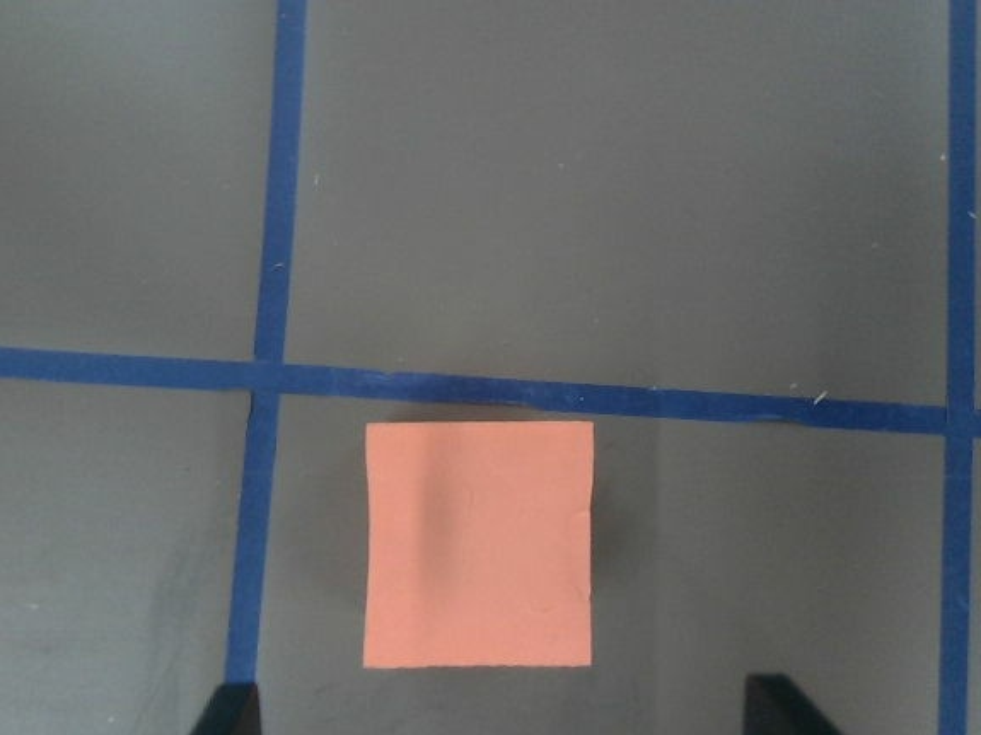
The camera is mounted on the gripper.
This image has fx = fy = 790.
Give me the in-plane correction for aiming the gripper at the orange block at (478,572). Measure in mm. Number only. Positive means right and up. -> (-2, +13)
What advance is still needed to bring the fingertips level with the orange block at (478,572), in mm? Number only. -> 42
